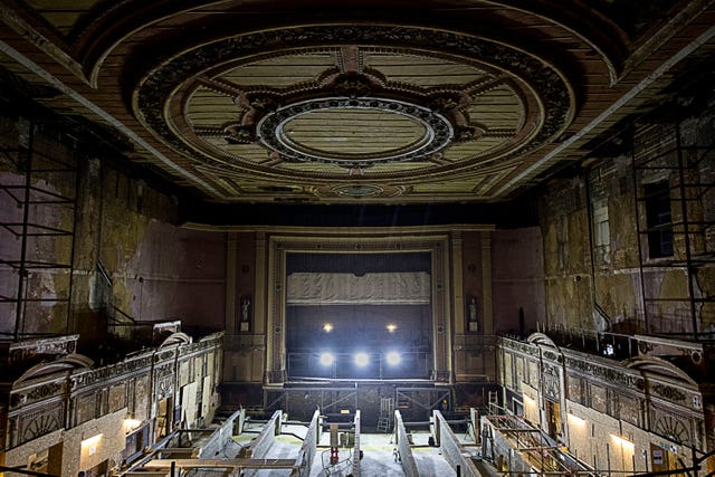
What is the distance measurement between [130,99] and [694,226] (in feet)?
32.0

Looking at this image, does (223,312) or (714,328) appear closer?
(714,328)

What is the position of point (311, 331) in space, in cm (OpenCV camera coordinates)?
(-199, 397, 2016)

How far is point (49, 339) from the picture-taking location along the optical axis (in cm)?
771

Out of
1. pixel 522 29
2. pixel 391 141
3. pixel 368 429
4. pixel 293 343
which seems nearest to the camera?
pixel 522 29

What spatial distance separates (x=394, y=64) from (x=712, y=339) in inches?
264

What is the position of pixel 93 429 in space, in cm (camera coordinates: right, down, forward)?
(-514, 372, 916)

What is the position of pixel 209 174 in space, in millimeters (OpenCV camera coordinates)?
(-4183, -1799, 13289)

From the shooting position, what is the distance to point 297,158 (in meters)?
11.3

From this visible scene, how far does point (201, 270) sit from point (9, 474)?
33.6 ft

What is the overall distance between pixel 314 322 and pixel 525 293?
876cm

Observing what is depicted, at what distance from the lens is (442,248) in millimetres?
17703

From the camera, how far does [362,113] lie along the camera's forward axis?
27.9 ft

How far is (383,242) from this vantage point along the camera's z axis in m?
18.2

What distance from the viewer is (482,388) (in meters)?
16.5

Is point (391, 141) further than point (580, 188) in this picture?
No

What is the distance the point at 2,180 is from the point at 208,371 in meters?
9.23

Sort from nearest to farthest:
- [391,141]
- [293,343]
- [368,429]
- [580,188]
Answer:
[391,141], [580,188], [368,429], [293,343]

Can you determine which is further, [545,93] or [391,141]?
[391,141]

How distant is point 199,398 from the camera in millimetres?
14648

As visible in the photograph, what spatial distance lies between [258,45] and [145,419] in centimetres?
943

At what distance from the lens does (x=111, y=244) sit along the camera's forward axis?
11414 millimetres

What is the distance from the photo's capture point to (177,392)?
1295cm
